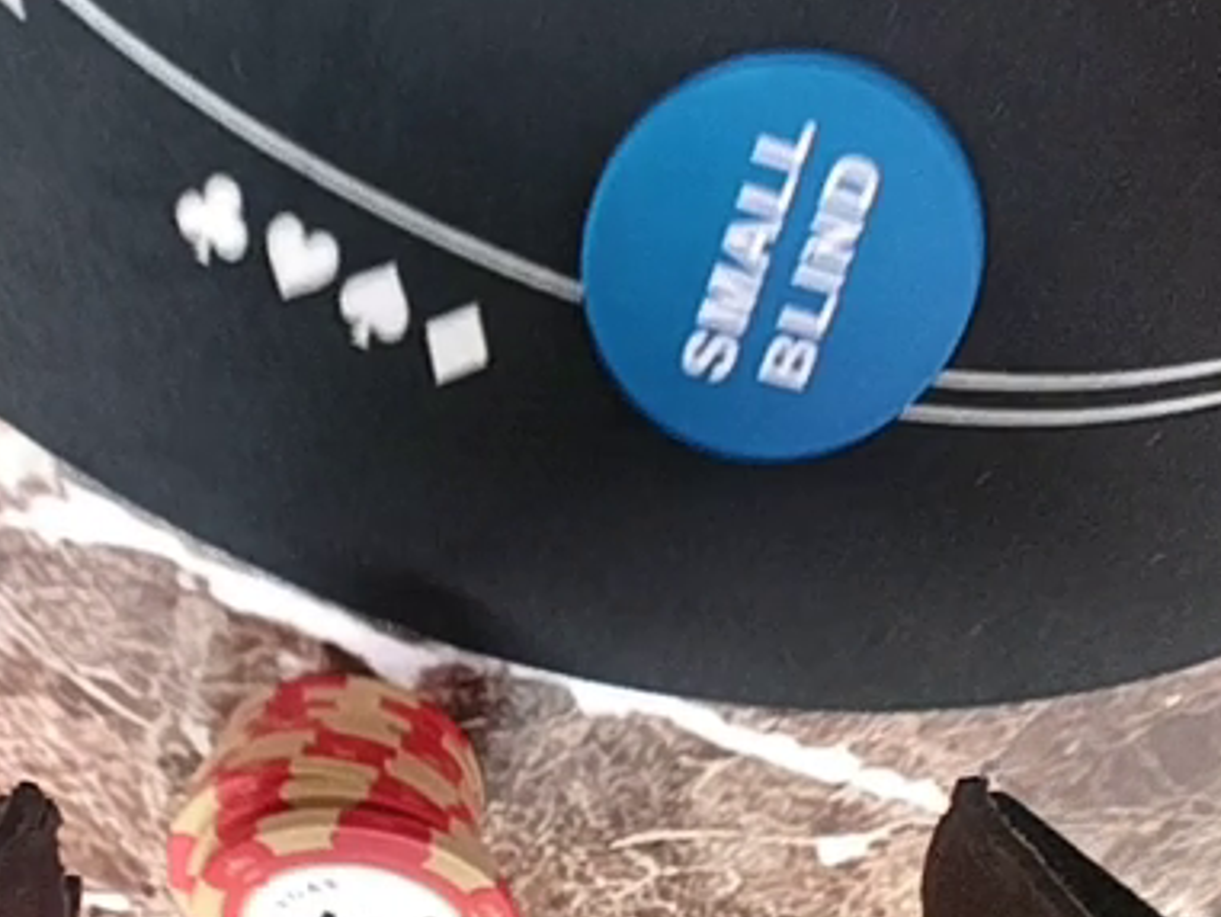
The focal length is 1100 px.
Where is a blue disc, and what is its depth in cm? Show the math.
Pixel: (786, 216)
Edge pixels: (783, 52), (783, 460)
Apparent span = 460 - 52 = 408 px
Real span ≈ 4.9 cm
Distance from the camera = focal length × real span / apparent span = 1100 × 4.9 / 408 = 13.2 cm
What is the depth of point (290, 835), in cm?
11.1
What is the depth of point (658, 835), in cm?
15.4
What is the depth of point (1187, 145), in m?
0.125
